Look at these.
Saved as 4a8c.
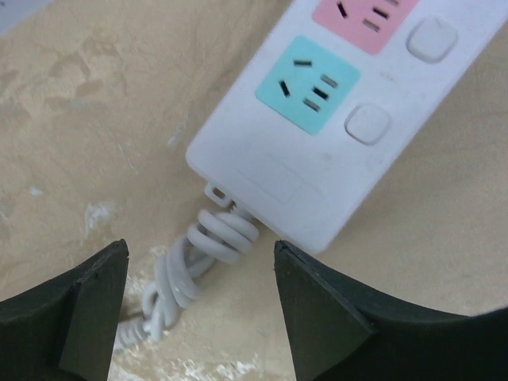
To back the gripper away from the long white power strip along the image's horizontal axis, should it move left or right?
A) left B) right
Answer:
A
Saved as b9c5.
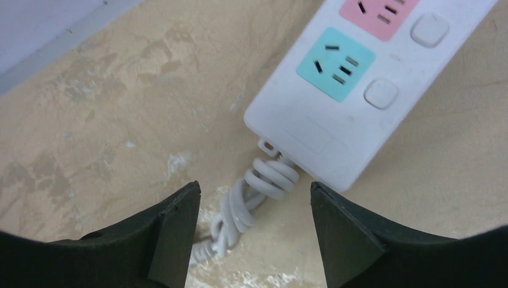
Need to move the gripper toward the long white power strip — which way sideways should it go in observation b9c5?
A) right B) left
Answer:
A
